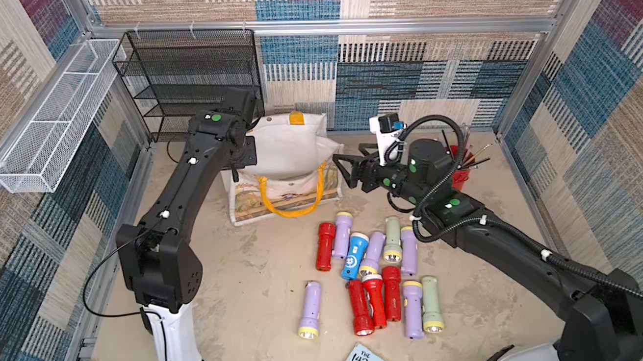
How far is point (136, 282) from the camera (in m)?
0.529
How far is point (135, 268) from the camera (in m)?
0.513
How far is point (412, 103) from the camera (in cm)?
119.9
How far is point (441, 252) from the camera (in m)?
0.963
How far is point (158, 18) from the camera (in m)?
0.949
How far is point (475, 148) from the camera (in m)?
1.011
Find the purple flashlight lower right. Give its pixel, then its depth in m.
(413, 296), 0.858 m
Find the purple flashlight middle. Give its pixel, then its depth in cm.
(370, 264), 90.7 cm
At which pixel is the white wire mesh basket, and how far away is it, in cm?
(82, 86), 87.0 cm
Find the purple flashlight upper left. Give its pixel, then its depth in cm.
(343, 219), 98.8 cm
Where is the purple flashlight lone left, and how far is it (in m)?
(312, 287), 0.871 m
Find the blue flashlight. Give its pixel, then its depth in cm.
(357, 250), 93.2 cm
